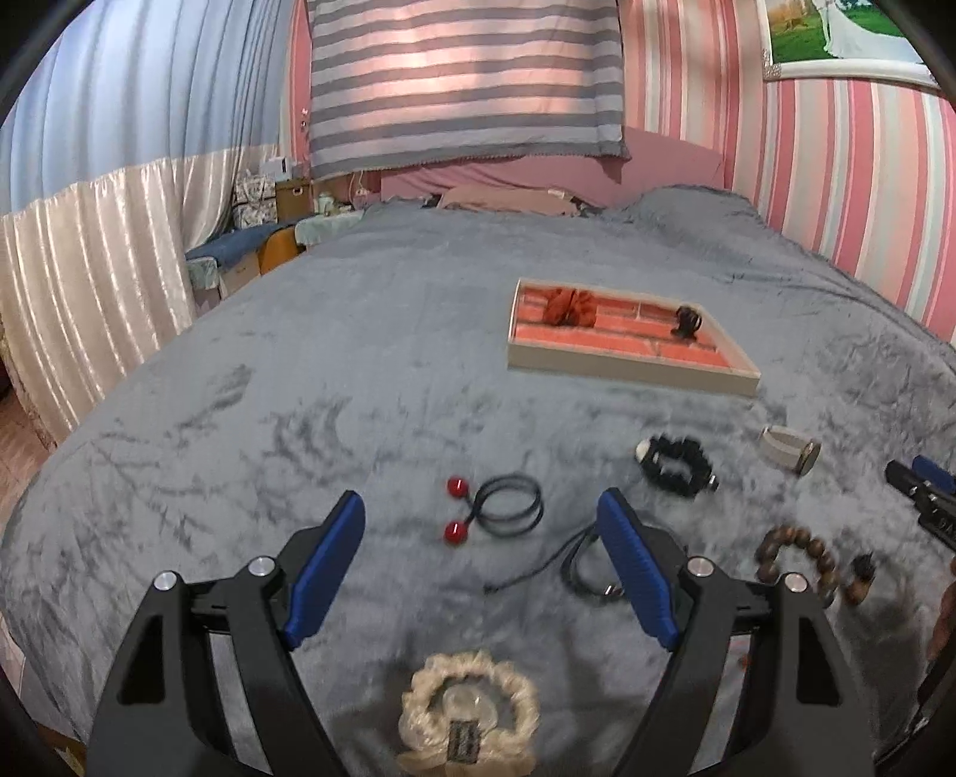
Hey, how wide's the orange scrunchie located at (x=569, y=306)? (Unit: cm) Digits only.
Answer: 5.3
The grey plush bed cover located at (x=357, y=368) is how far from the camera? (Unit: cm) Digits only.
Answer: 41.0
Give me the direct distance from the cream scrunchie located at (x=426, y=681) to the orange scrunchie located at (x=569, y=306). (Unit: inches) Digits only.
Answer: 18.7
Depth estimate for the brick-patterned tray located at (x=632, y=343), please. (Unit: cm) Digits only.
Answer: 48.5
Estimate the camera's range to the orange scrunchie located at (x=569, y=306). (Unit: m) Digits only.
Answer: 0.503
